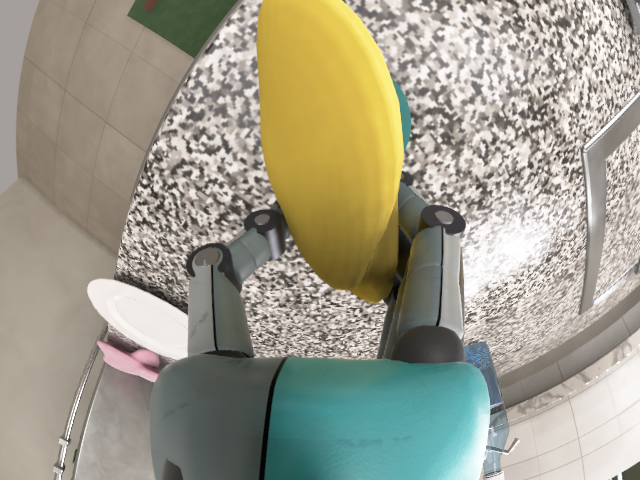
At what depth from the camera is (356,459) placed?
0.023m

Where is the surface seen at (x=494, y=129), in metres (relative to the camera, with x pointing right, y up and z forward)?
(0.125, 0.079, 0.141)

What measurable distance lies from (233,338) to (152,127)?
1.330 m

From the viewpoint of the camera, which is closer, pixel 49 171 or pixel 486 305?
pixel 486 305

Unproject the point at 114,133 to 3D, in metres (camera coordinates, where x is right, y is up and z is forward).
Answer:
(-1.094, 0.567, 0.959)

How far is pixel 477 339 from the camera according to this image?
1.169 feet

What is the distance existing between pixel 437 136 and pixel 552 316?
1.519ft

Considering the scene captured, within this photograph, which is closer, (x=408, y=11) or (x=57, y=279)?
(x=408, y=11)

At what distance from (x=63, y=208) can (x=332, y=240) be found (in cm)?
238.2

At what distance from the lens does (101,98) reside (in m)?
0.817

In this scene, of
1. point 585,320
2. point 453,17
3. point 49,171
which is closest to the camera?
point 453,17

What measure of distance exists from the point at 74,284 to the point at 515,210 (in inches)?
87.11

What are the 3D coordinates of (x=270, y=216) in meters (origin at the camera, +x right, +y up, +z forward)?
(-0.021, 0.010, 0.104)

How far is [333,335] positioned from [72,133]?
1.788m

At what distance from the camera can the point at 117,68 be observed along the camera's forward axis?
0.735 meters

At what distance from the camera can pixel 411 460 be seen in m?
0.023

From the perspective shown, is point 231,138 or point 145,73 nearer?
point 231,138

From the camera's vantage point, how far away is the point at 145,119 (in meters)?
0.934

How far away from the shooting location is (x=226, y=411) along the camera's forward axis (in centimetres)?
2.9

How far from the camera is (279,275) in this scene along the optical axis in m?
0.248

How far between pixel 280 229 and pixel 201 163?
0.365 ft

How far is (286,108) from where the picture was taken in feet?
0.220

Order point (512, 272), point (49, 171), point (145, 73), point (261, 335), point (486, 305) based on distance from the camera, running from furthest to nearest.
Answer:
1. point (49, 171)
2. point (145, 73)
3. point (261, 335)
4. point (486, 305)
5. point (512, 272)
